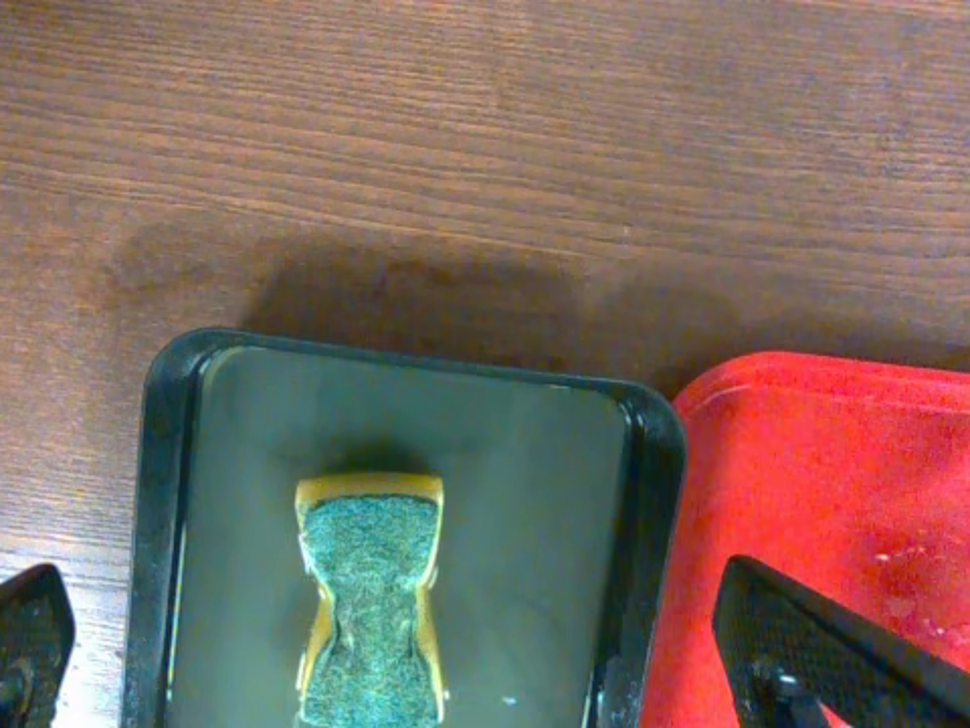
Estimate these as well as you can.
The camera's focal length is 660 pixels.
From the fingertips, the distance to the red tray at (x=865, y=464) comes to 10.0 in.
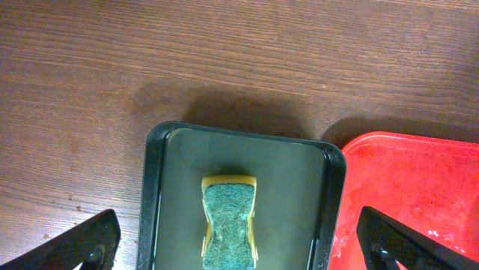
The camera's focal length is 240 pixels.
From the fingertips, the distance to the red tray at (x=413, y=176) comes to 10.0 in.
